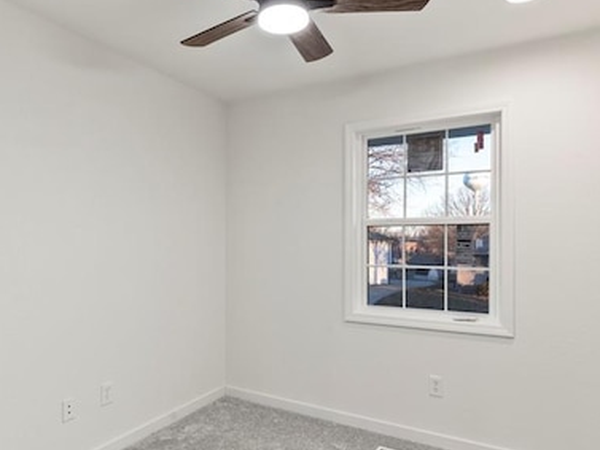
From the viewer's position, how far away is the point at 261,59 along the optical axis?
9.29 ft

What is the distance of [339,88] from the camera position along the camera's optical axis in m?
3.22

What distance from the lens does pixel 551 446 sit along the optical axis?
2.45 meters

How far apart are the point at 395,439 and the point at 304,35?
2501 millimetres

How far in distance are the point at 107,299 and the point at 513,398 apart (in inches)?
99.7

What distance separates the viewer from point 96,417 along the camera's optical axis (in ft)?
7.85

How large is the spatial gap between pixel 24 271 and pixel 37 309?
8.5 inches

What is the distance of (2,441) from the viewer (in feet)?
6.29

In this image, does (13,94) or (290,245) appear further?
(290,245)

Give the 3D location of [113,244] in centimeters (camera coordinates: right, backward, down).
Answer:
(-117, -261, 13)

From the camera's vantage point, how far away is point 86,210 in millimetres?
2447

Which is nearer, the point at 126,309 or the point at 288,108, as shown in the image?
the point at 126,309

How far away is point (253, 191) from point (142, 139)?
0.99 metres

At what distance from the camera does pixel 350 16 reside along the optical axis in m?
2.36

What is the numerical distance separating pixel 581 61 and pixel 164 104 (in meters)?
2.53

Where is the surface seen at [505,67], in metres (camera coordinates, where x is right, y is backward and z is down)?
(1.20, -2.73, -0.91)

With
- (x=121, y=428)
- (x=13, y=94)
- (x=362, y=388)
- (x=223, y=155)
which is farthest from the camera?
(x=223, y=155)

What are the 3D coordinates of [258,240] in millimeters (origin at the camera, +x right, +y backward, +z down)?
(-349, -3476, 143)

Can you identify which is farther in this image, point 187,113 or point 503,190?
point 187,113

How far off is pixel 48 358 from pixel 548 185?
9.68 ft

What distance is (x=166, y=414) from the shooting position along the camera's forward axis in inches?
113

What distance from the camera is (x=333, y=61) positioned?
9.50 ft

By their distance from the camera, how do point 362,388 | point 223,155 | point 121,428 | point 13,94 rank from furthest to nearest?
point 223,155 → point 362,388 → point 121,428 → point 13,94
